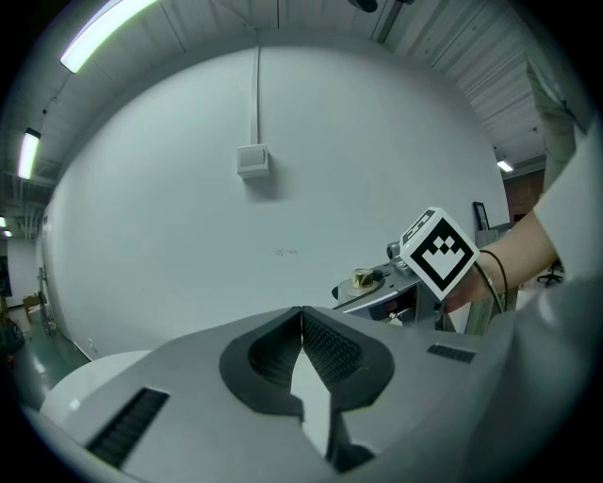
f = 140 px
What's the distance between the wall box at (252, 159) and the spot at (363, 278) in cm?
39.0
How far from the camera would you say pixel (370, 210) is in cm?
41.6
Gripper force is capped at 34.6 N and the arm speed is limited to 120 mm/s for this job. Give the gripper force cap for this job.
34.6 N
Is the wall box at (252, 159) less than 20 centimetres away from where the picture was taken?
nope
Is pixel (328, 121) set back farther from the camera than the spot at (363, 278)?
yep
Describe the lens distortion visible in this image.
strong fisheye curvature with dark corners
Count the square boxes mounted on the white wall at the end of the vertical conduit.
one box
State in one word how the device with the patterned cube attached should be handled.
Carefully
